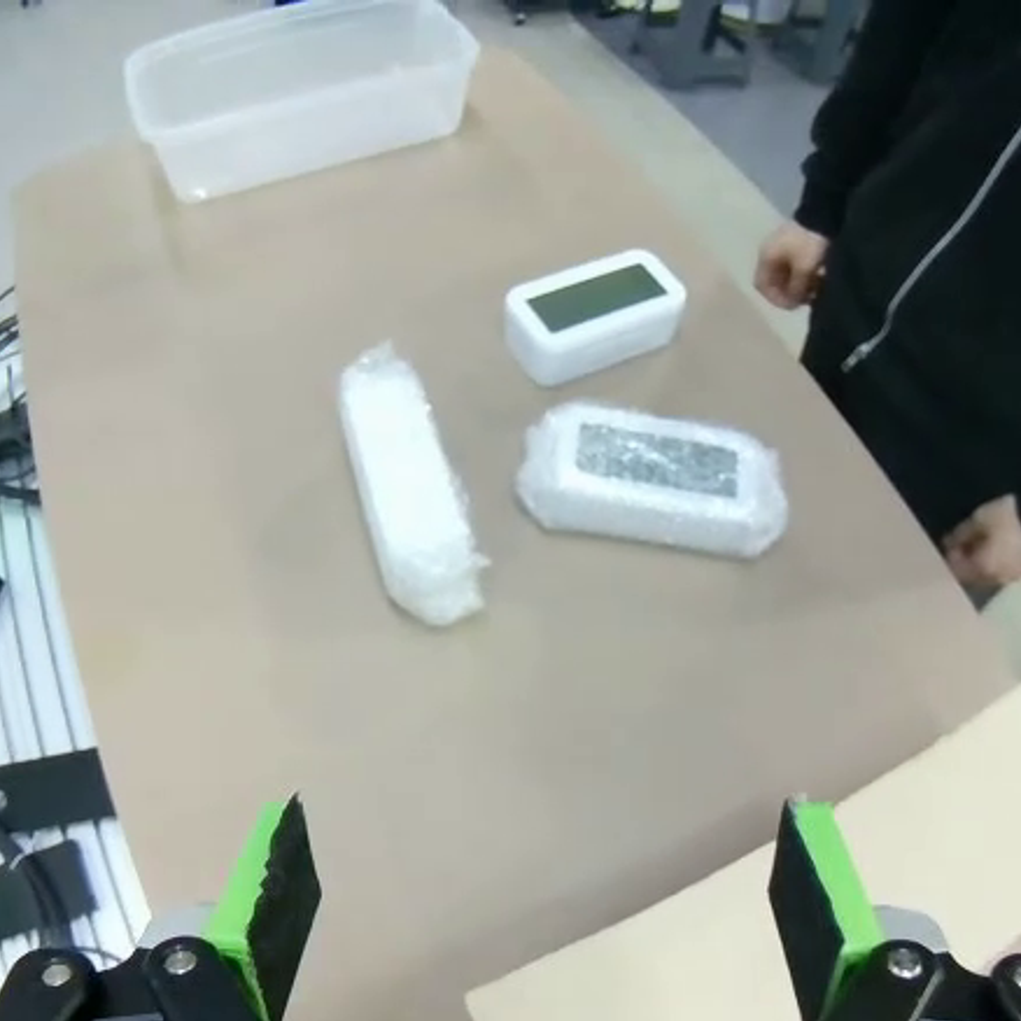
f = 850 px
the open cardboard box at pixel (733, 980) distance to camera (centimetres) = 34
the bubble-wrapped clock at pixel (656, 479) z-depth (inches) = 21
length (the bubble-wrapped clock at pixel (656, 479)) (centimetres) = 18
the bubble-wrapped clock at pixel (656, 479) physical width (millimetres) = 81
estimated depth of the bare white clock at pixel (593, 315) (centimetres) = 61
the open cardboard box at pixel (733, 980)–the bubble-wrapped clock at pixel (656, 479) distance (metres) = 0.31
